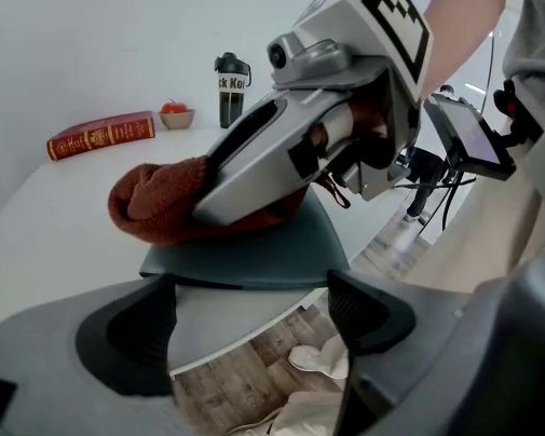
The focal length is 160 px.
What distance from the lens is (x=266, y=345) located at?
68.8 centimetres

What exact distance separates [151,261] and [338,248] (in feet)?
0.461

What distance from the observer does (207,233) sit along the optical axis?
0.115m

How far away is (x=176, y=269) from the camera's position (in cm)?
9.3

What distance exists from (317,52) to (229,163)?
0.099m

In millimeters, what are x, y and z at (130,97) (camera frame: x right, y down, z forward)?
(-427, -362, 301)

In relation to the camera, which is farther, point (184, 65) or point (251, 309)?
point (184, 65)

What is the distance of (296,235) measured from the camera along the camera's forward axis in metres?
0.135

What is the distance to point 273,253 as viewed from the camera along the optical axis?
0.390ft

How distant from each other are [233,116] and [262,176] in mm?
439

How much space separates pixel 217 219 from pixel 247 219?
0.024 m

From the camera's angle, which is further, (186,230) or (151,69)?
(151,69)

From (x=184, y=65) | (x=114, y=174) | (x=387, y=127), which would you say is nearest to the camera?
(x=387, y=127)

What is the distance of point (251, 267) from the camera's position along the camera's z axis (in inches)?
4.23

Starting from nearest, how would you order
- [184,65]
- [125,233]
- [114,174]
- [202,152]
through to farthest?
[125,233], [114,174], [202,152], [184,65]

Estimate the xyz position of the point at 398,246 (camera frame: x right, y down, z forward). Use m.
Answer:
(1.336, 0.327, 1.548)

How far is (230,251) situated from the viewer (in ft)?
0.374

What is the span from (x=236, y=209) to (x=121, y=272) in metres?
0.101

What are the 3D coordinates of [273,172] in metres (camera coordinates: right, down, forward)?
(0.001, -0.026, 0.091)

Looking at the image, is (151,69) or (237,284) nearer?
(237,284)

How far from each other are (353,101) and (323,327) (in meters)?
1.002

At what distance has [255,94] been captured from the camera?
558 millimetres

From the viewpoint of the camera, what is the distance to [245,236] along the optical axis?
12.5 centimetres
